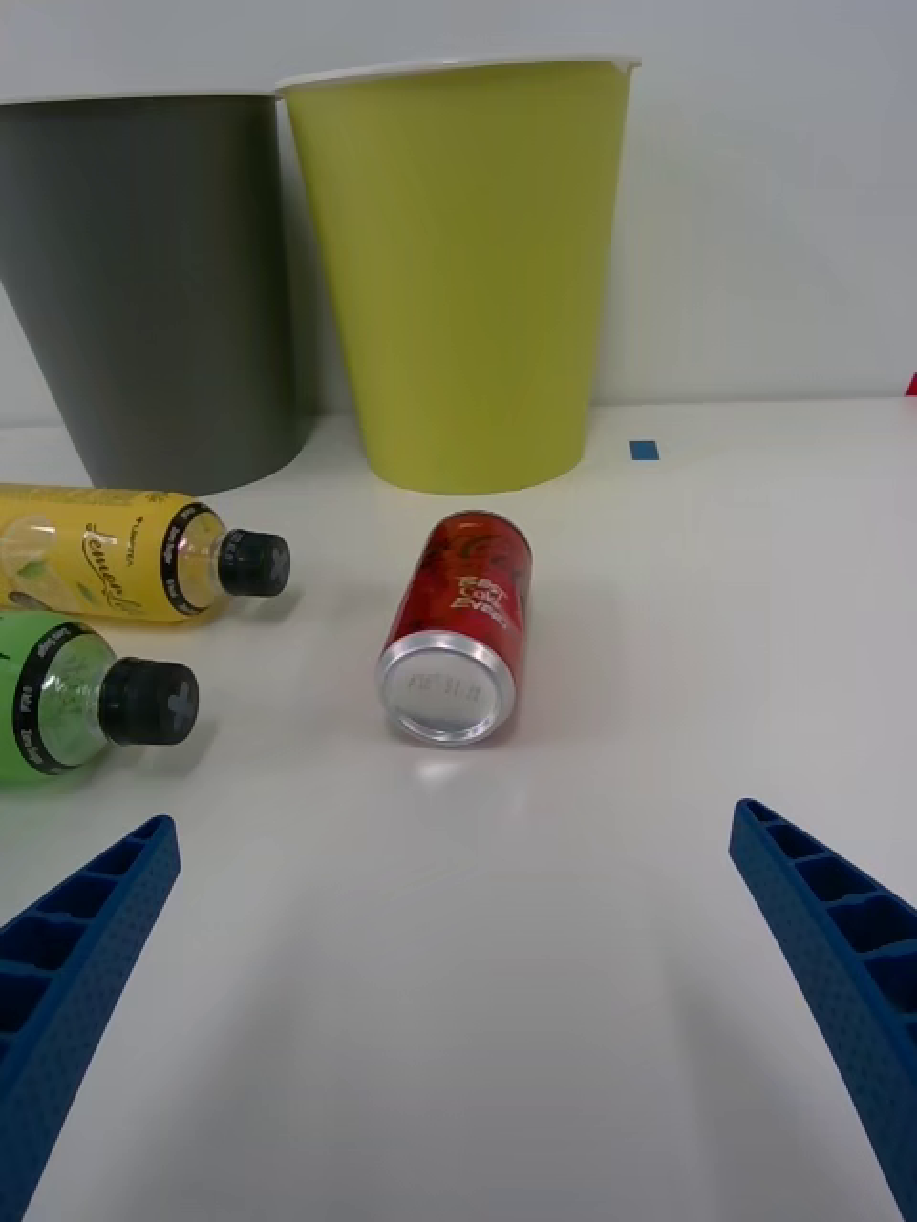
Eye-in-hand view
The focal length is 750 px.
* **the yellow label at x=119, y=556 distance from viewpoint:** 34.0 cm
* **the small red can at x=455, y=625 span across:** 5.0 cm
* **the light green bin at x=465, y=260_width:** 17.5 cm
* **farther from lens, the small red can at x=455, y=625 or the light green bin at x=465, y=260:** the light green bin
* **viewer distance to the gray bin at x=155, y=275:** 42.6 cm
